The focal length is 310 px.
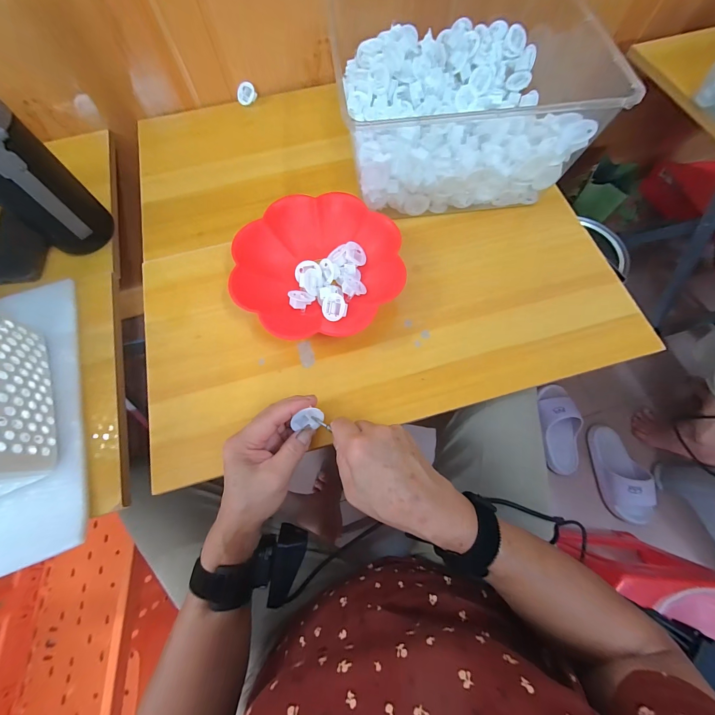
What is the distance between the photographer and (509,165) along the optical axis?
15.52 inches

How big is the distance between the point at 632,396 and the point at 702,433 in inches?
6.88

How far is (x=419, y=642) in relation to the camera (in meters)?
0.209

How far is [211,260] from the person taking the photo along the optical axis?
41.8 cm

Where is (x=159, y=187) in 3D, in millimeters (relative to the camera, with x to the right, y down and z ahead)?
(-301, -257, 470)

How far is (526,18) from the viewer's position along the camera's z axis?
46.4 cm

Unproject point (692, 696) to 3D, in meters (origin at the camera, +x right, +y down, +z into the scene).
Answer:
(0.208, 0.210, 0.192)

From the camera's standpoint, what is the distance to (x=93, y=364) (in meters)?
0.373

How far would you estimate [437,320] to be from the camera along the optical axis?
0.381m

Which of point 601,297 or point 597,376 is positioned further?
point 597,376

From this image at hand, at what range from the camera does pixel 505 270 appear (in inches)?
16.27

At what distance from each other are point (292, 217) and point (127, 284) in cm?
25.2

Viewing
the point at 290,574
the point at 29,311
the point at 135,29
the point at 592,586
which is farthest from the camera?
the point at 135,29

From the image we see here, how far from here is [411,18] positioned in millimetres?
510

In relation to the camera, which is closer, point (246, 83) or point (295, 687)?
point (295, 687)

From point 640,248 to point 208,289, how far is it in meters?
1.160

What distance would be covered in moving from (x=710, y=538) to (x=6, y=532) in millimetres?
1206

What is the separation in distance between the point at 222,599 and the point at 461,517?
0.211 m

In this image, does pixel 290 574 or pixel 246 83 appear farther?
pixel 246 83

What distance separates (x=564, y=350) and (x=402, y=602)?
0.319 meters

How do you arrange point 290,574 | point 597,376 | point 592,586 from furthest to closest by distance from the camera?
point 597,376 → point 290,574 → point 592,586

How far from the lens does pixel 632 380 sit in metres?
0.827

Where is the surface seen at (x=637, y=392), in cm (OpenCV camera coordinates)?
(73.9, 9.1, 81.6)
